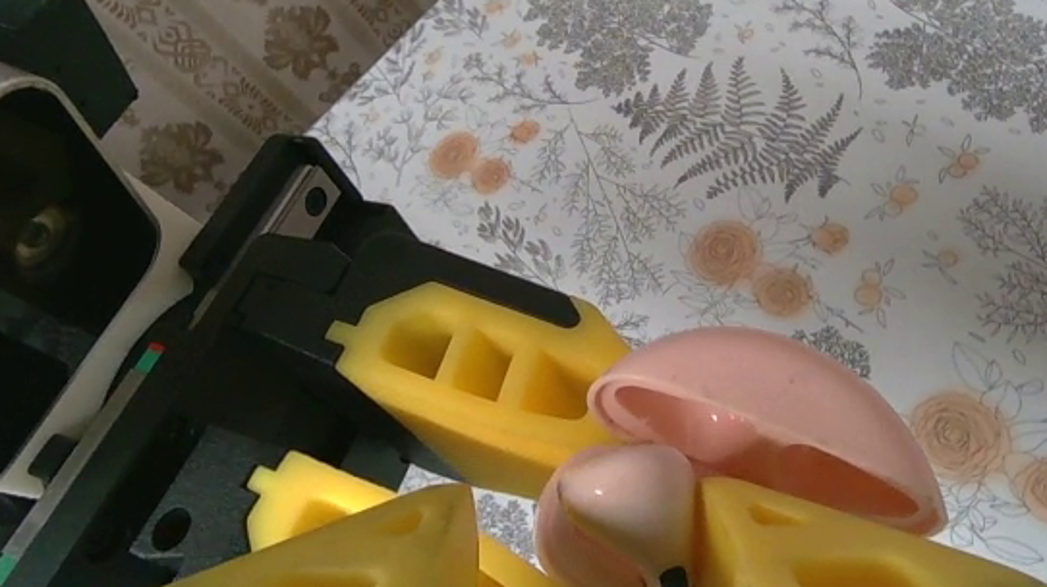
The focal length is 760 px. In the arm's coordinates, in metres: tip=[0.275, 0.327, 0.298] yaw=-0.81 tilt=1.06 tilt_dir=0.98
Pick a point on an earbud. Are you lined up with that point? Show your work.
Earbud: at (632, 510)
Where the gripper would land if it went straight down: (585, 516)
Gap right in the picture ~ 0.009 m
Gap up in the picture ~ -0.002 m
Picture right, in the arm's axes = (cos(yaw), sin(yaw)) = (cos(-0.81), sin(-0.81)) = (0.689, -0.724)
Picture up, in the arm's axes = (-sin(yaw), cos(yaw)) = (0.724, 0.689)
Move = gap right * picture right + gap up * picture up = 0.009 * (0.689, -0.724) + (-0.002) * (0.724, 0.689) = (0.005, -0.008) m
Goal = tip + move = (0.275, 0.327) + (0.005, -0.008) = (0.280, 0.319) m
Length of the move = sqrt(0.005**2 + (-0.008)**2) = 0.009 m
Lined up (within 0.02 m)? 0.009 < 0.02, so yes
